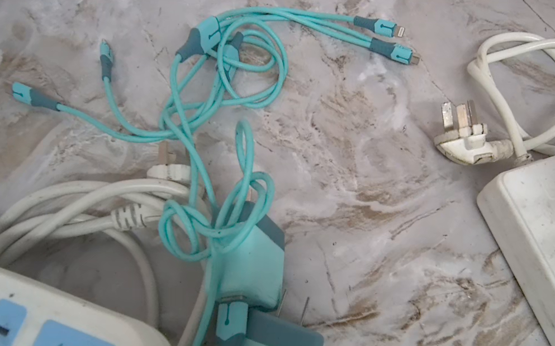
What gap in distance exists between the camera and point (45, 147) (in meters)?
0.253

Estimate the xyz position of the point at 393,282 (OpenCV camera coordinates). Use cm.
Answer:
(7.0, 6.2, 21.6)

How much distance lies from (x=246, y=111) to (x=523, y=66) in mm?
227

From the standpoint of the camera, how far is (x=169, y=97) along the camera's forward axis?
272 mm

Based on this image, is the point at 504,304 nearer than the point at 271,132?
Yes

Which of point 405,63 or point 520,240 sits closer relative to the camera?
point 520,240

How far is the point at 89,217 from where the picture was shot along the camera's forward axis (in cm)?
22.4

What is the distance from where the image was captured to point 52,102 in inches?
10.19

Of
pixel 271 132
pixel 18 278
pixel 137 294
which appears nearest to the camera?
pixel 18 278

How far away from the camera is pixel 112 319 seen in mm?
142

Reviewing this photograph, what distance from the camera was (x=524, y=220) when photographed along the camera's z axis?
21.6cm

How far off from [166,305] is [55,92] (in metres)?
0.159

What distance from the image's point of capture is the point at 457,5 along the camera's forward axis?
339mm

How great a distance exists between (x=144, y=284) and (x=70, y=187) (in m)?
0.065

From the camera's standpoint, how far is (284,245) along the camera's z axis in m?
0.225

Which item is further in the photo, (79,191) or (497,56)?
(497,56)

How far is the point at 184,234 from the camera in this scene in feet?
0.737

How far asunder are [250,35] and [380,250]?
7.12 inches

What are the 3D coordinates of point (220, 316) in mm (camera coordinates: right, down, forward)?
(-27, 65, 173)

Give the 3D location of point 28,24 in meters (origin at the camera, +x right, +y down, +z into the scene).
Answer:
(-0.175, -0.094, 0.301)

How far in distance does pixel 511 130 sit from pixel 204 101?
207mm

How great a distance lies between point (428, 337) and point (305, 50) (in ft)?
0.696

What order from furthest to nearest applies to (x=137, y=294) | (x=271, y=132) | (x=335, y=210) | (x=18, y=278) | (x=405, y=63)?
(x=405, y=63), (x=271, y=132), (x=335, y=210), (x=137, y=294), (x=18, y=278)
